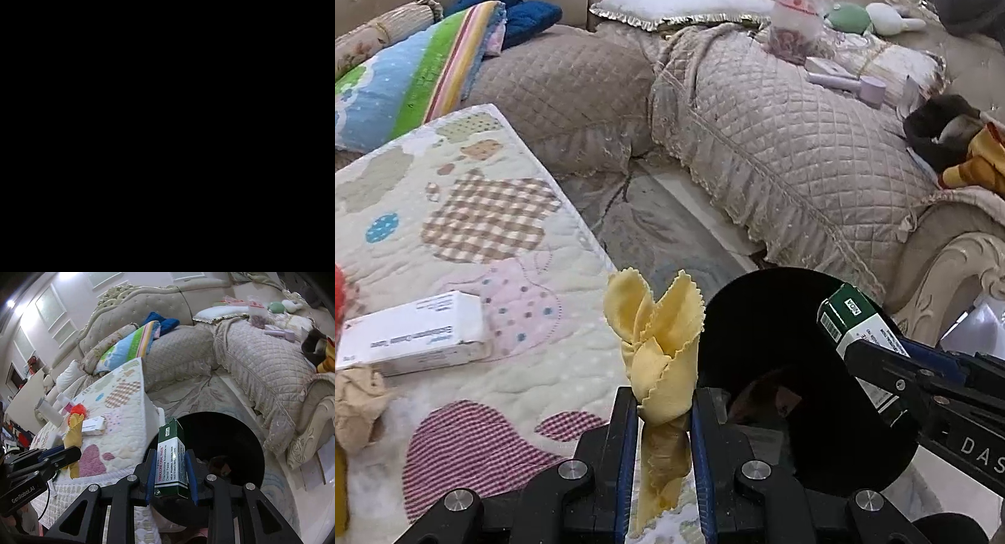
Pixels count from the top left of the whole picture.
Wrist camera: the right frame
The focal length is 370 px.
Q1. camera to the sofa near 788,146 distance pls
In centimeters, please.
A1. About 73.0 centimeters.

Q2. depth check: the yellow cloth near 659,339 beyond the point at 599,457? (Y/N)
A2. Y.

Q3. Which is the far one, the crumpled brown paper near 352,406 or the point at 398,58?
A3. The point at 398,58.

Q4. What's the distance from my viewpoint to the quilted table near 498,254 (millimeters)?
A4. About 272 millimeters.

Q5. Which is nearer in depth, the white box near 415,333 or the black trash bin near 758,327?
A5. The white box.

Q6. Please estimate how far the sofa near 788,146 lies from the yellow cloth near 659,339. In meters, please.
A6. About 0.721 meters.

